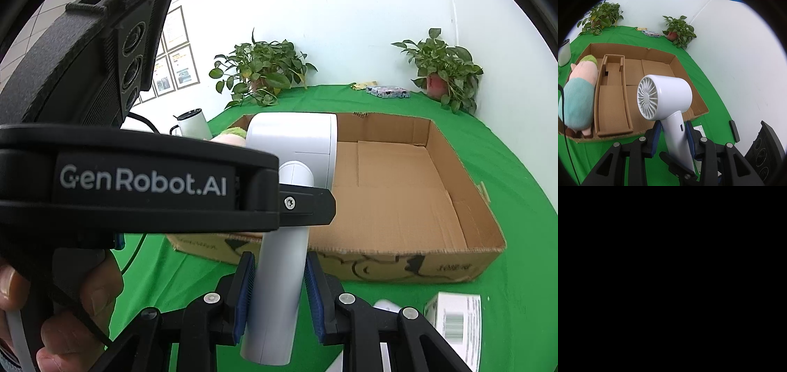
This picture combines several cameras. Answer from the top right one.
The white hair dryer located at (664, 98) lies at roughly 89mm from the camera.
The white hair dryer located at (664, 98) lies at a distance from point (715, 82) of about 740mm.
Ranking the cardboard box located at (658, 65) and point (710, 147) by depth, the farther comes out as the cardboard box located at (658, 65).
From where the picture was taken, the desk located at (702, 82) is about 628mm away.
The depth offset of point (700, 54) relative to point (716, 64) is 124mm.
The distance separating the desk located at (702, 82) and the cardboard box located at (658, 65) is roughly 363mm.
The distance between the camera and point (685, 128) comes out to 114mm.
The camera sees point (715, 82) at a depth of 702mm.
